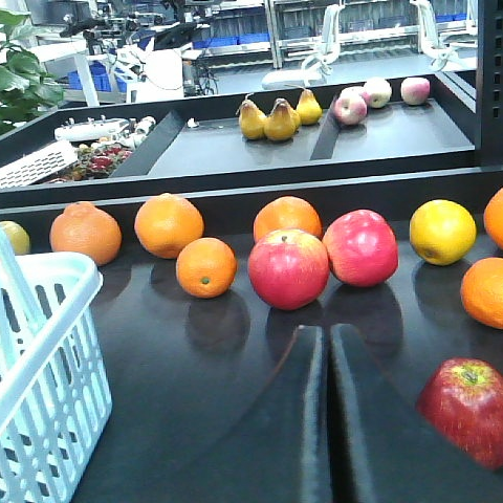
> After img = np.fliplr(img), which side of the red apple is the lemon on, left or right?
left
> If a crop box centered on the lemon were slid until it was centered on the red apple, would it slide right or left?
left
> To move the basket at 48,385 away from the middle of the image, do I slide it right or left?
left
